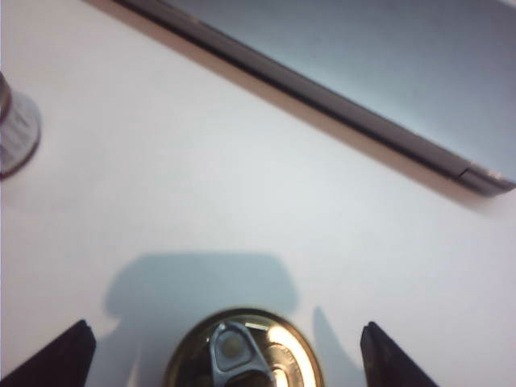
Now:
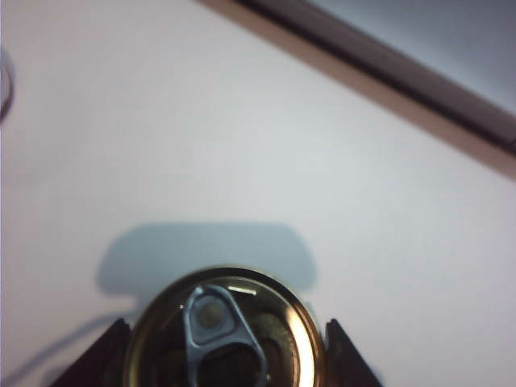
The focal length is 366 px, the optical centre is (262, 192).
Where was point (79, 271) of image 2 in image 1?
[92, 293]
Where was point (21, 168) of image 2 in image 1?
[45, 203]
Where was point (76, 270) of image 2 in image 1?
[90, 293]
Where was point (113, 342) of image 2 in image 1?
on the gripper
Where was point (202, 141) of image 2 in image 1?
[202, 181]
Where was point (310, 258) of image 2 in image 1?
[293, 285]
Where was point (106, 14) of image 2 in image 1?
[122, 71]
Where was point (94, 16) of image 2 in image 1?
[112, 73]
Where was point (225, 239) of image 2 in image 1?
[219, 267]
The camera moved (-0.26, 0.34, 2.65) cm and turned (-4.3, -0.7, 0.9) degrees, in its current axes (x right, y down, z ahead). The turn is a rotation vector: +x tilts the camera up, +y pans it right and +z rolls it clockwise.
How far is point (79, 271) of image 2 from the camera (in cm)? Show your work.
Match in image 1: (92, 293)
Lens distortion: small
Without the rotation = (92, 293) rotated by (4.3, 0.7, -0.9) degrees = (102, 266)
Parallax in x = 102 - 79 = 23 px
Pixels from centre = 102 - 262 = -160 px
Depth = (focal length * move right - pixels from centre * move ahead) / parallax = (366 * (-0.26) - (-160) * 2.65) / 23 = (-95.16 - (-424)) / 23 = 328.84 / 23 = 14.3 cm
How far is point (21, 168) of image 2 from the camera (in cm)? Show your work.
Match in image 1: (45, 203)
Lens distortion: small
Without the rotation = (45, 203) rotated by (4.3, 0.7, -0.9) degrees = (51, 179)
Parallax in x = 51 - 21 = 30 px
Pixels from centre = 51 - 262 = -211 px
Depth = (focal length * move right - pixels from centre * move ahead) / parallax = (366 * (-0.26) - (-211) * 2.65) / 30 = (-95.16 - (-559.15)) / 30 = 463.99 / 30 = 15.5 cm
